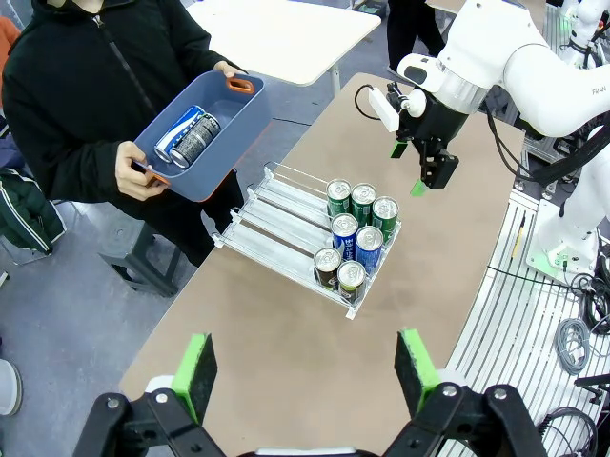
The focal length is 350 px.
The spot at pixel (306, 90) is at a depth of 240 centimeters.
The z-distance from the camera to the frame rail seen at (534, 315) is 76 centimeters.
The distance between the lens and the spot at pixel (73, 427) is 139 centimeters.
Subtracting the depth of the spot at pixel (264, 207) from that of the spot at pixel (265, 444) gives -26 centimeters.
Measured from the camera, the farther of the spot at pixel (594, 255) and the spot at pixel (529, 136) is the spot at pixel (529, 136).
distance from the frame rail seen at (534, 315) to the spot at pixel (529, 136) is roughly 153 centimeters
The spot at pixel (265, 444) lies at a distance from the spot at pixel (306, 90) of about 233 centimeters.
